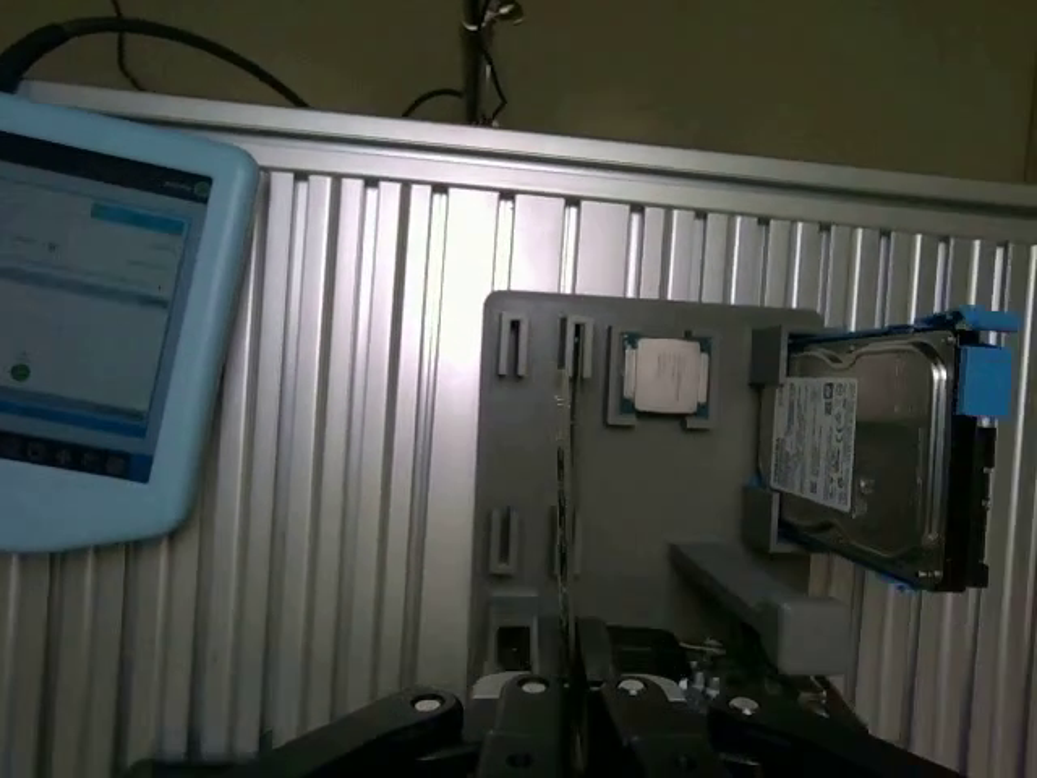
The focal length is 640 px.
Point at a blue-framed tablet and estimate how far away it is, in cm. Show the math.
Pixel: (123, 214)
Opposite edges: (128, 122), (128, 540)
Apparent size = 540 − 122 = 418 px
Real size ≈ 21.6 cm
Depth = focal length × real size ÷ apparent size = 640 × 21.6 ÷ 418 = 33.1 cm
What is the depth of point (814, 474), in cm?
32.0
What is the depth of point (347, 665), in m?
0.372
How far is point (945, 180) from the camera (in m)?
0.397
